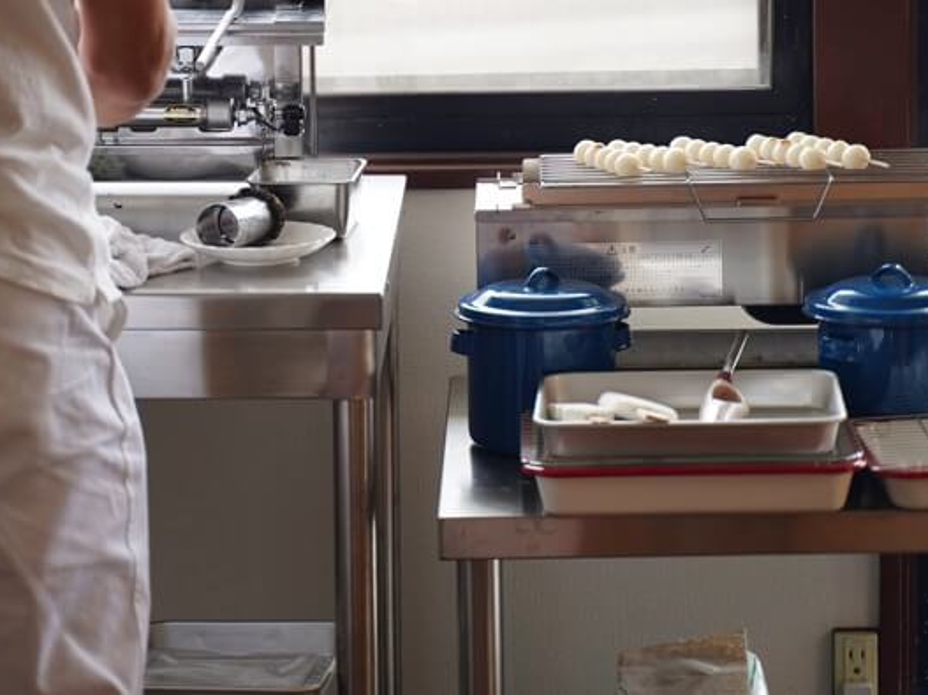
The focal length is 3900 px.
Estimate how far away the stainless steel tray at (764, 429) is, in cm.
333.6
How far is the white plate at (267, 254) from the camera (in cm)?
367.0
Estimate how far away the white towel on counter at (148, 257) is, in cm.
364.0
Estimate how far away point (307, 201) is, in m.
3.77
